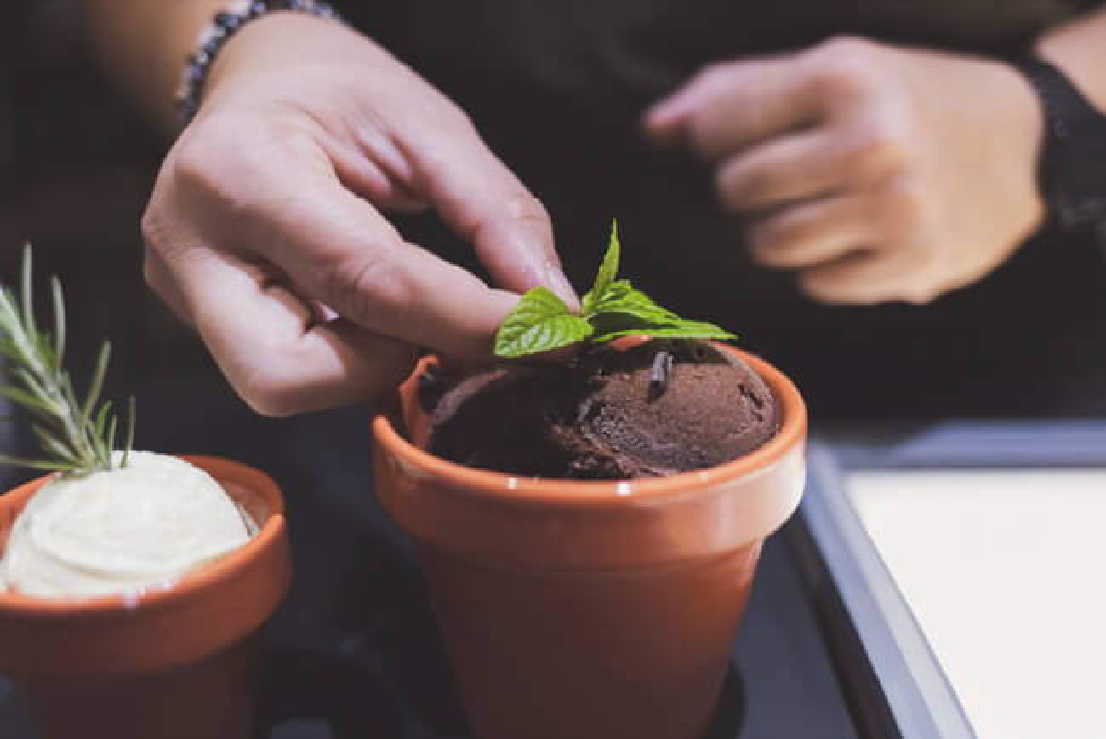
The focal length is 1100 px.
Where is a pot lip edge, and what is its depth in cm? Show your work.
Position in the image: (603, 489)
Edge pixels: (381, 455), (803, 441)
Apparent size = √((803 - 381)² + (455 - 441)²) = 422 px
True size ≈ 8.3 cm
Distance from the camera = focal length · true size / apparent size = 1100 · 8.3 / 422 = 21.6 cm
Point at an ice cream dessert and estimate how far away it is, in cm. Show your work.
Position in the image: (601, 394)
Edge pixels: (421, 397), (764, 387)
Apparent size = √((764 - 421)² + (397 - 387)²) = 343 px
True size ≈ 7.6 cm
Distance from the camera = focal length · true size / apparent size = 1100 · 7.6 / 343 = 24.4 cm
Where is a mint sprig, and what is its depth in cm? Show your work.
Position in the image: (594, 315)
Edge pixels: (499, 327), (732, 334)
Apparent size = √((732 - 499)² + (334 - 327)²) = 233 px
True size ≈ 5.2 cm
Distance from the camera = focal length · true size / apparent size = 1100 · 5.2 / 233 = 24.5 cm
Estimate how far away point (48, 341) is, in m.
0.23
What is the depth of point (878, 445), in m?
0.36
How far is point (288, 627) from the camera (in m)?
0.28
